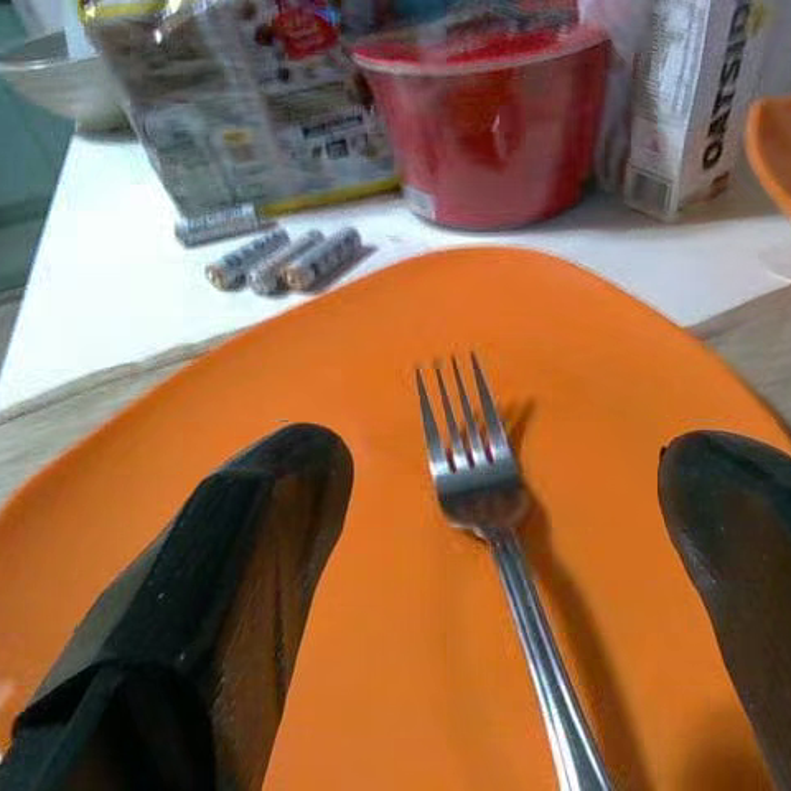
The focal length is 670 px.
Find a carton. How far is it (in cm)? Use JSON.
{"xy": [692, 99], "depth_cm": 27.2}
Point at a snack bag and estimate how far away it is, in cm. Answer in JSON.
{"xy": [249, 99], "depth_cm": 33.1}
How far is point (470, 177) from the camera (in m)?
0.312
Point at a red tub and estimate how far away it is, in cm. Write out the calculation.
Pixel: (486, 116)
Opposite edges: (390, 136), (600, 121)
Size in pixels = sqrt((600 - 390)**2 + (136 - 121)**2) = 211 px
Physical size ~ 9.9 cm
Depth = focal length * physical size / size in pixels = 670 * 9.9 / 211 = 31.4 cm
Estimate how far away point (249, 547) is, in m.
0.067
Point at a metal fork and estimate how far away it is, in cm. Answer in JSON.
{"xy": [486, 495], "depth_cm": 18.5}
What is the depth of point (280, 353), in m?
0.261
